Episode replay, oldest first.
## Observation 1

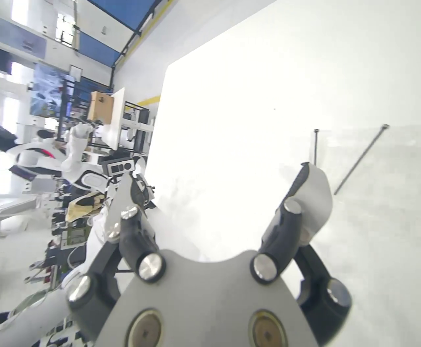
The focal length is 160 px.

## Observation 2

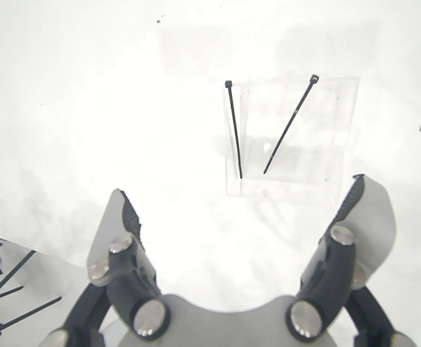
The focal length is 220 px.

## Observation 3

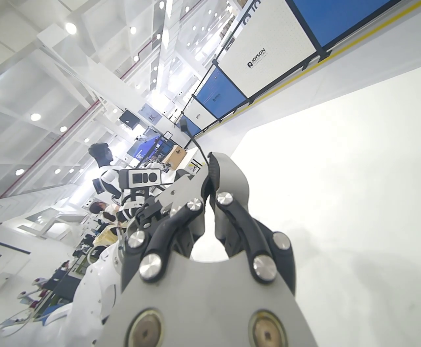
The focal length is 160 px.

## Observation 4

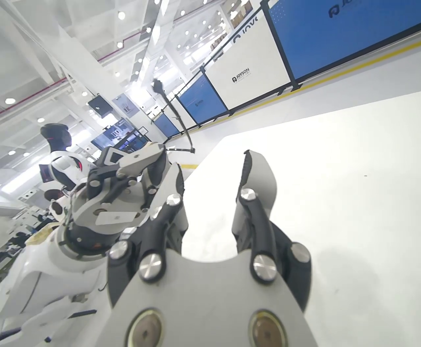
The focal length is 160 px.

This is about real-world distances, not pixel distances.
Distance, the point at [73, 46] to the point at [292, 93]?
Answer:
~570.9 cm
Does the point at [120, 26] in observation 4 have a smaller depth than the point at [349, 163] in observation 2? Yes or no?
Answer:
no
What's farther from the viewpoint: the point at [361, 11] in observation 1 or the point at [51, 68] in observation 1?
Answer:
the point at [51, 68] in observation 1
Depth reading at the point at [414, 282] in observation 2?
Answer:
~17.3 cm
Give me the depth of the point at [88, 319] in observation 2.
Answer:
~6.9 cm
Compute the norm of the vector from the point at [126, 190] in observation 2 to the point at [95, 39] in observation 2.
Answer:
~17.1 cm
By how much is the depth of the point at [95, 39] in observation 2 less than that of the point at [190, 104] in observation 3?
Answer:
359.3 cm
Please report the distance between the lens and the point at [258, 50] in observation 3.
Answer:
~212.5 cm
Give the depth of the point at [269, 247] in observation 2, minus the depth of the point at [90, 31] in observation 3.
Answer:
-347.6 cm
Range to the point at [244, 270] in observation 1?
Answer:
~5.7 cm
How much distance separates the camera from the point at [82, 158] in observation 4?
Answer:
~134.3 cm
